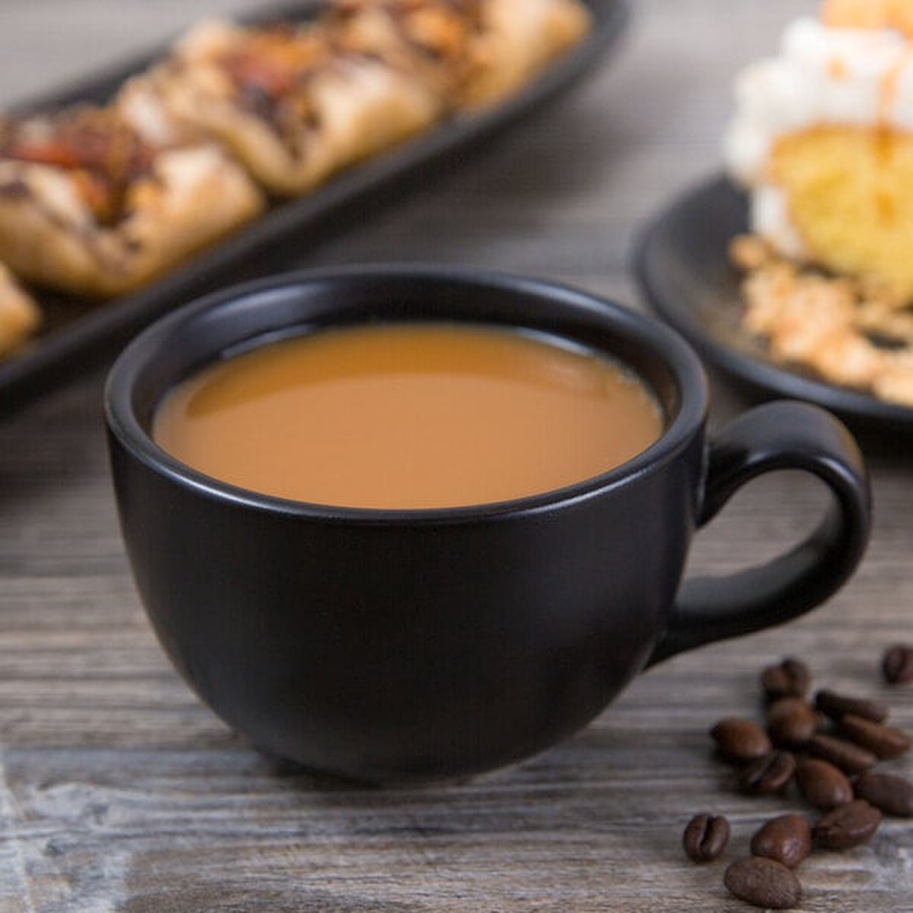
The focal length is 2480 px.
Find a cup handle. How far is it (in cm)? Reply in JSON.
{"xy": [796, 565], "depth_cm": 39.8}
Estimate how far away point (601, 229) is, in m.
0.635
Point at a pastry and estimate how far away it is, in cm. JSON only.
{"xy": [279, 102], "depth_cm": 63.3}
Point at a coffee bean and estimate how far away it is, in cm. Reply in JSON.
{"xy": [764, 883], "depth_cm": 37.3}
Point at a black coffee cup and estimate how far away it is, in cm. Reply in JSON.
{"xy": [454, 577], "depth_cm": 35.6}
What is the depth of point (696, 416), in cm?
37.5
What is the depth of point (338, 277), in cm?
42.0
